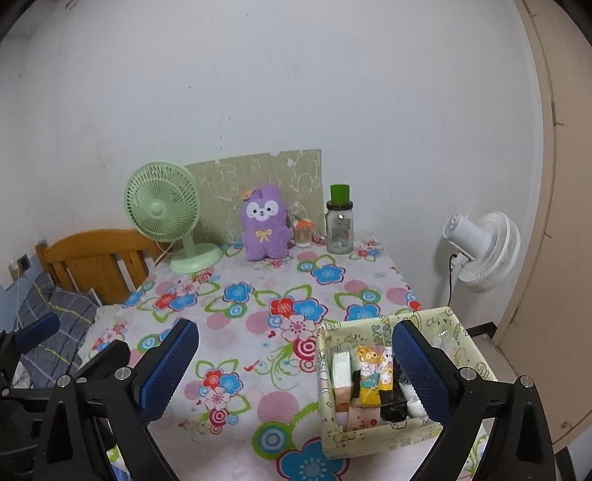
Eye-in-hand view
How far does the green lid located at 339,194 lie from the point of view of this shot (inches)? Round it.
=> 24
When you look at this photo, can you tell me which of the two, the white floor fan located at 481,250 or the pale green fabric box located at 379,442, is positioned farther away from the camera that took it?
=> white floor fan
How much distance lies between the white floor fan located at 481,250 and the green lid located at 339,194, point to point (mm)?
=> 499
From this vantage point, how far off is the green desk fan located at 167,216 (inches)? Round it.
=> 21
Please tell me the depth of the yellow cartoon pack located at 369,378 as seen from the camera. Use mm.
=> 226
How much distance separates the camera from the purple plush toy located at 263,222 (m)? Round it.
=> 0.66
